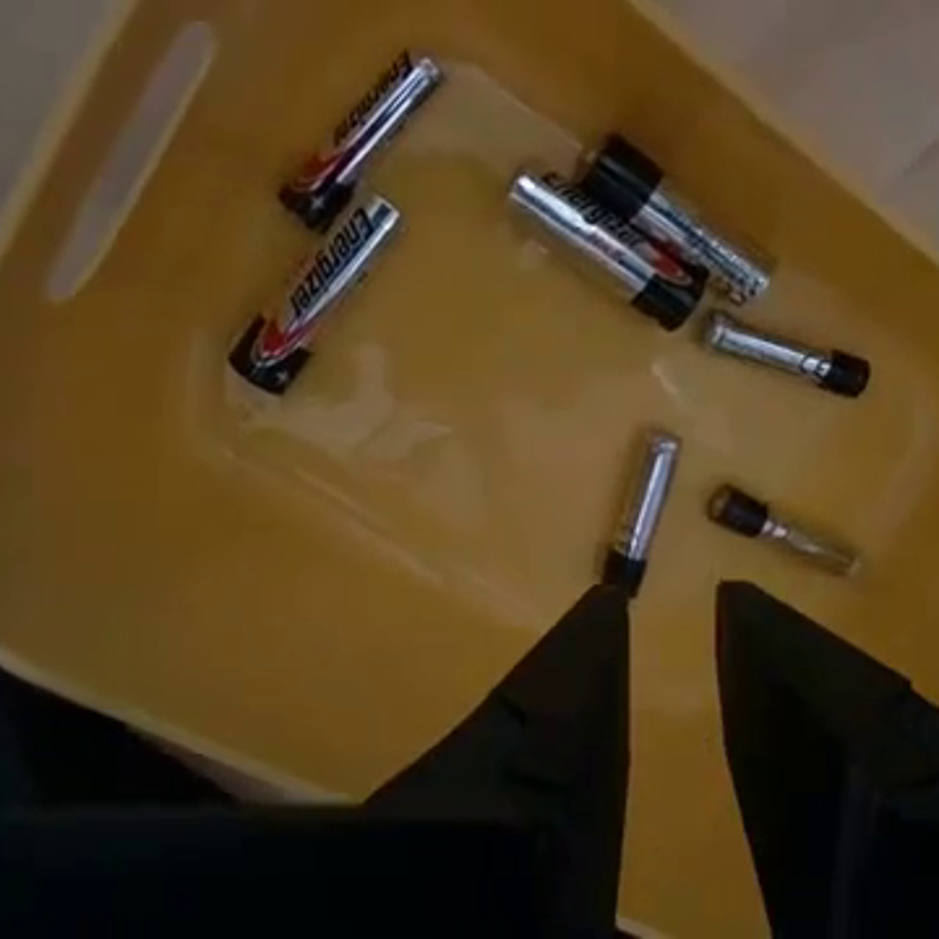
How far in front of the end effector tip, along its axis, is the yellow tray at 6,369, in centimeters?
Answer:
2.4 centimeters
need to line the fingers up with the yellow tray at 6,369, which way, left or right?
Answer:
Left
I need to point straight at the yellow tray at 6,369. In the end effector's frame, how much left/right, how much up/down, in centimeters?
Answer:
Left: 9.4 centimeters, up: 2.8 centimeters
